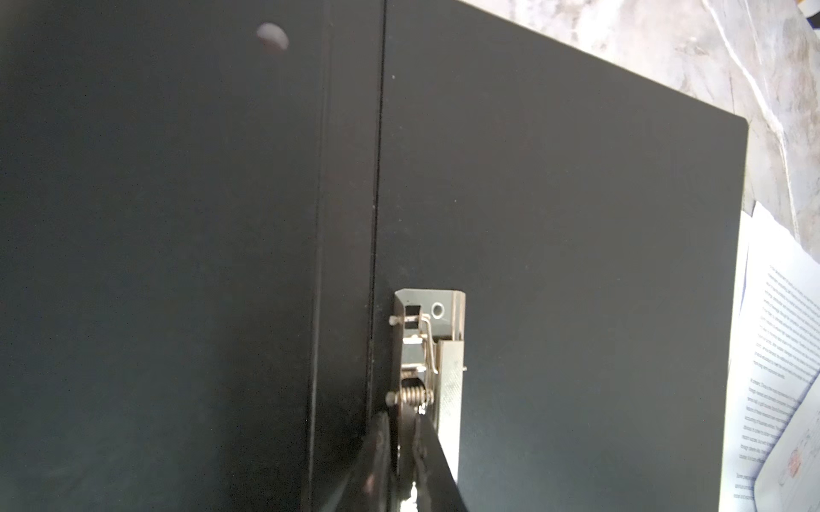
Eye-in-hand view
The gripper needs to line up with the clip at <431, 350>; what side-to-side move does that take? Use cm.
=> 1.0 cm to the right
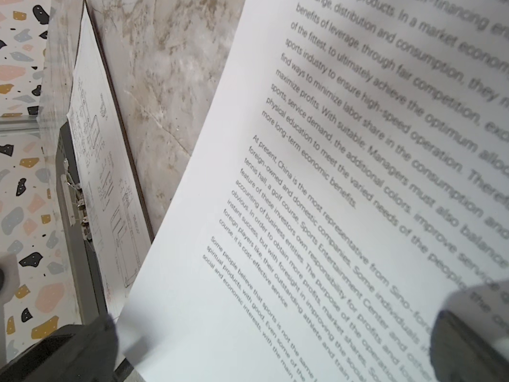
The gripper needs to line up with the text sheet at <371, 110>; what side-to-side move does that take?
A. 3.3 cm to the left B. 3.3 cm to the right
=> B.
